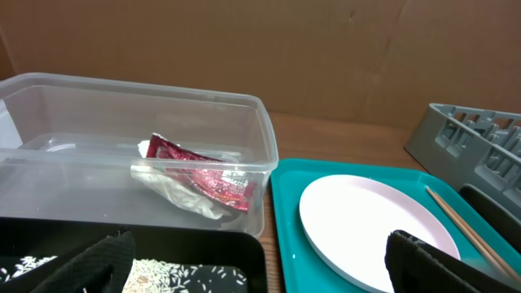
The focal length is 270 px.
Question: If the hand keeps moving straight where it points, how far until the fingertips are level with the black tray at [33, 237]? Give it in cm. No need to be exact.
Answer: Around 10 cm forward.

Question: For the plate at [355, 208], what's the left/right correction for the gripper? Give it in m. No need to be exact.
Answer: Maybe 0.13 m right.

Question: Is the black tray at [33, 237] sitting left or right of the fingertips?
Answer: Hmm, left.

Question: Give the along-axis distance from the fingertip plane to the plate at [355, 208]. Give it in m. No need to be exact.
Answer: The plate at [355, 208] is 0.22 m ahead.

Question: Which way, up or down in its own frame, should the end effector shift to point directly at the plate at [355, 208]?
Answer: Move the gripper down.

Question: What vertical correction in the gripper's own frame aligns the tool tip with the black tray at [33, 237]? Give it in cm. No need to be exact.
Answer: Move 10 cm down.

